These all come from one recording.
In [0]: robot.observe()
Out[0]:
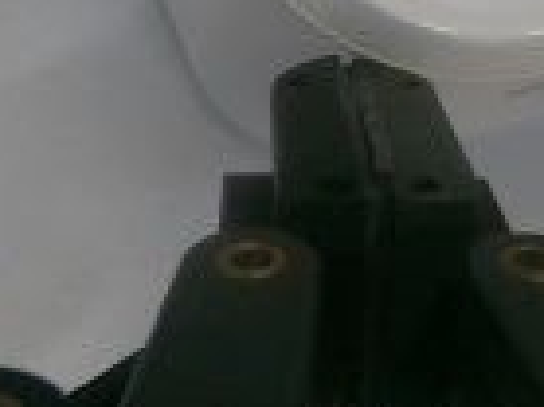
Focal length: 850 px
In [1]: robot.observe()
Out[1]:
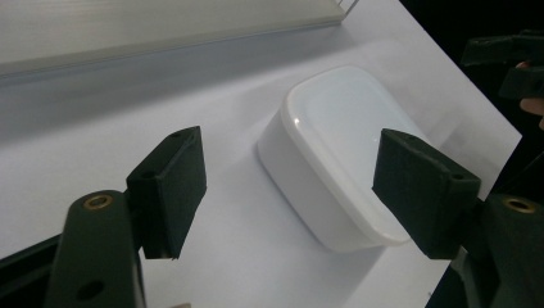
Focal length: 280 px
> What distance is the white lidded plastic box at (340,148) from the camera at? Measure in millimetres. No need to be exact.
178 millimetres
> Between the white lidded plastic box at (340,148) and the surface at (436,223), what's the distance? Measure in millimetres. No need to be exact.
106 millimetres
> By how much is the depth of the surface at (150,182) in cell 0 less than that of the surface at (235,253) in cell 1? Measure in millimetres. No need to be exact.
38 millimetres
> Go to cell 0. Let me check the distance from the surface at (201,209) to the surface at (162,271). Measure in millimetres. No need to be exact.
13 millimetres
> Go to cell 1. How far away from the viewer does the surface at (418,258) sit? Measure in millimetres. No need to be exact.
254 millimetres
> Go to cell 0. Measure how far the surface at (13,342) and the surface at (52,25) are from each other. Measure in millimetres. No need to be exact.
55 millimetres
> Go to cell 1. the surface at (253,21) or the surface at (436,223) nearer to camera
the surface at (436,223)
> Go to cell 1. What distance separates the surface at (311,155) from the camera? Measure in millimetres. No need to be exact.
171 millimetres
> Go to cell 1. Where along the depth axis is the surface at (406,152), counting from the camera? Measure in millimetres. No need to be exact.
87 millimetres
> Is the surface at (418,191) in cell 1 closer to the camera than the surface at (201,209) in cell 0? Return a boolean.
true
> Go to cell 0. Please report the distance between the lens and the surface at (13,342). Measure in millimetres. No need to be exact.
133 millimetres
